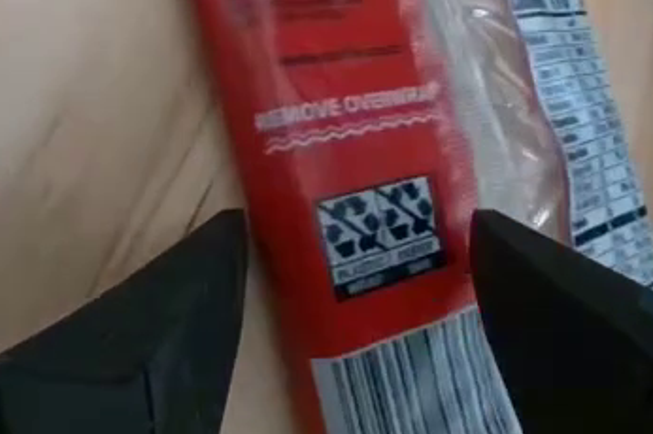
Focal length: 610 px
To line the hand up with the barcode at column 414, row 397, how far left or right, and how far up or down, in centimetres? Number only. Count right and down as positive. +0.8, +2.4
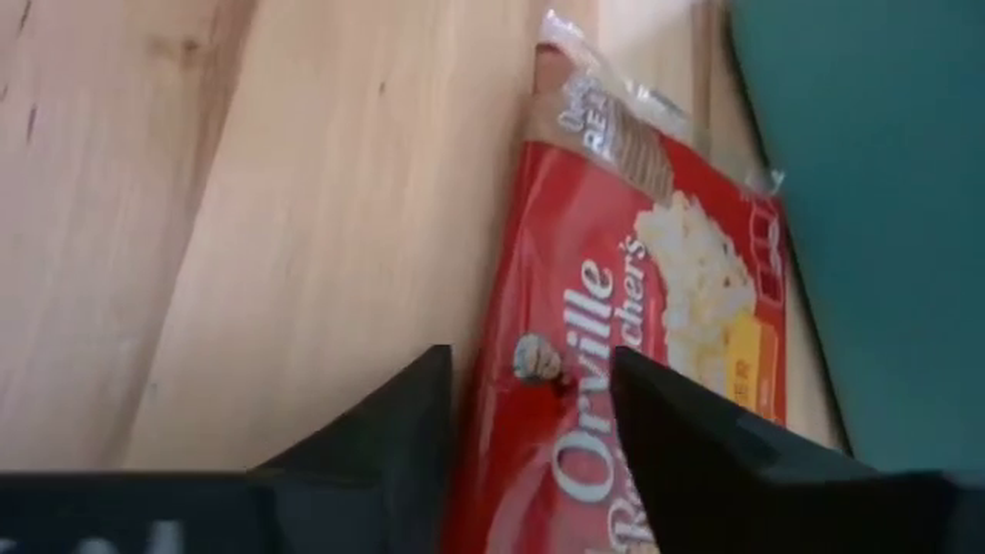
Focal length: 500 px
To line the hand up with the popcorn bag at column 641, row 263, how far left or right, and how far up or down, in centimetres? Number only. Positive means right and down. +2.4, -2.0
